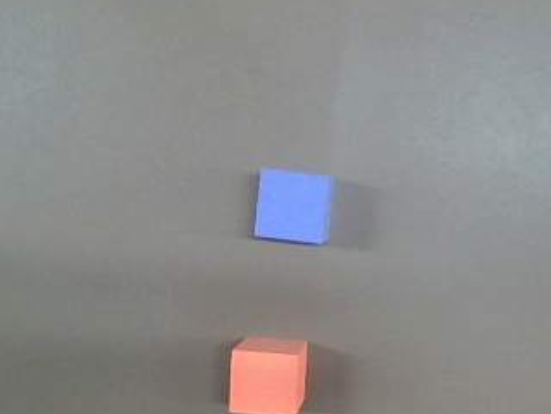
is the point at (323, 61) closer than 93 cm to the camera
Yes
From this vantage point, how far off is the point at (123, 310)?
70.4 cm
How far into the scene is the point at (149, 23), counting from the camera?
68.7 cm
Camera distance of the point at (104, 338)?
70.9 cm
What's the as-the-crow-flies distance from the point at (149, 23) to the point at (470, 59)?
30.5 cm
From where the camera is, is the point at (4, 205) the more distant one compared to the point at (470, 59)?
Yes
